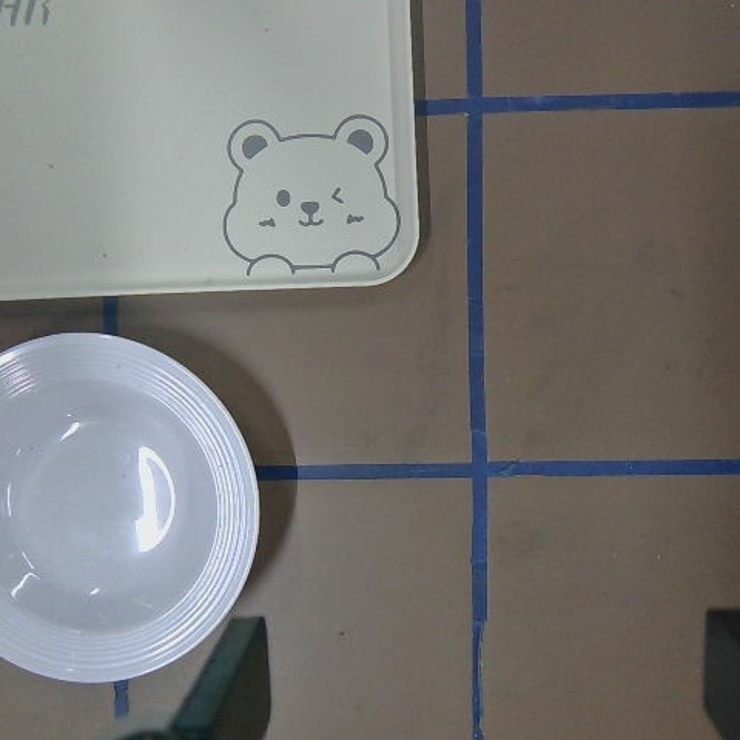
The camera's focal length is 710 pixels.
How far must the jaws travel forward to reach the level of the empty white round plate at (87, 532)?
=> The empty white round plate at (87, 532) is 31.1 cm ahead.
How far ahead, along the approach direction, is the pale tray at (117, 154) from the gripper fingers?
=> Something like 32.5 cm.
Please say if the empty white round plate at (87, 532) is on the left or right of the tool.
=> That's left.
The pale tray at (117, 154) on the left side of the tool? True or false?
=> true
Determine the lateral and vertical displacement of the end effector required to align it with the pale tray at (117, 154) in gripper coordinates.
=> The sideways and vertical offset from the gripper's axis to the pale tray at (117, 154) is 21.7 cm to the left and 17.0 cm up.
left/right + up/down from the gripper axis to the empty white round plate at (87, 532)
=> The alignment correction needed for the empty white round plate at (87, 532) in gripper coordinates is 24.2 cm to the left and 8.0 cm down.
